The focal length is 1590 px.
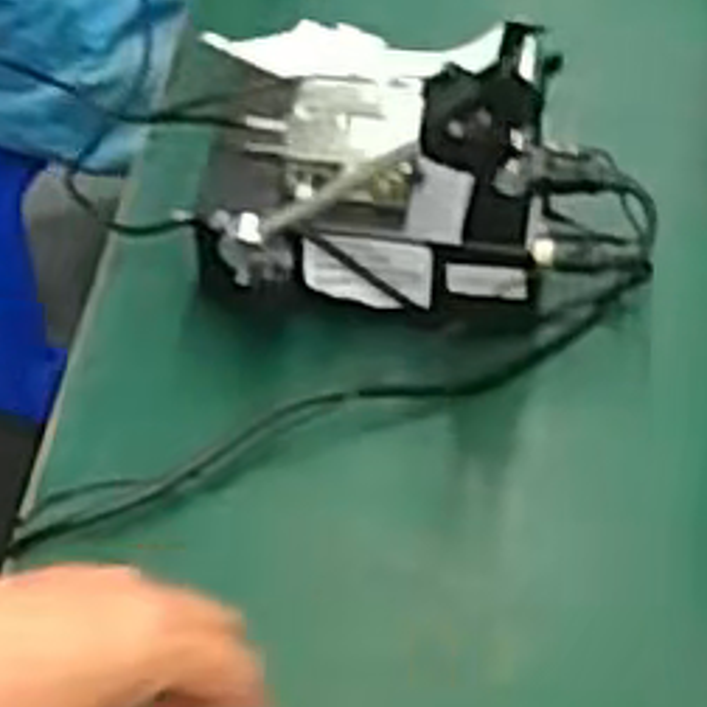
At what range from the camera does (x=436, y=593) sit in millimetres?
773

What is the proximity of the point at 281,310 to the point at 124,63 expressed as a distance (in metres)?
0.498

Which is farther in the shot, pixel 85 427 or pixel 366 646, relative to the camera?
pixel 85 427

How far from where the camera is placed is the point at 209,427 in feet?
2.694

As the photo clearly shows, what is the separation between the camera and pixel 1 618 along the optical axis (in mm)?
481

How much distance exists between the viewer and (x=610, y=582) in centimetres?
77.0

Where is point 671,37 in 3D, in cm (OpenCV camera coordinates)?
(20.2, -20.1, 100.2)

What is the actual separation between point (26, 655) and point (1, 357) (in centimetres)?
120.4

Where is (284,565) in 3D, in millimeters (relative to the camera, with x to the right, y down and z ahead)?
(-33, 103, 780)

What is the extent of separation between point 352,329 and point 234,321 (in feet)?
0.213

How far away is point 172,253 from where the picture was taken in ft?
2.924

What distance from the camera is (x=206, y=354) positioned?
85.8 cm

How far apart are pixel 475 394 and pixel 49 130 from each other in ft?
2.145

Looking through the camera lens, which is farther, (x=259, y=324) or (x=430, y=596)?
(x=259, y=324)

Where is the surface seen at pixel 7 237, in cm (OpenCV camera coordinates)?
(-32.0, -10.7, 153.8)

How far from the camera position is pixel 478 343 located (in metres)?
0.864

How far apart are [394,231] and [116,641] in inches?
15.64

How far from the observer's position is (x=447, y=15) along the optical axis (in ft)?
3.463

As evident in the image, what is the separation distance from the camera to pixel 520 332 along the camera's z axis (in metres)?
0.876

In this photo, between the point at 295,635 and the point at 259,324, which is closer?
the point at 295,635

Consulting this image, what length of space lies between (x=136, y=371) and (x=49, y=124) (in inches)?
22.38
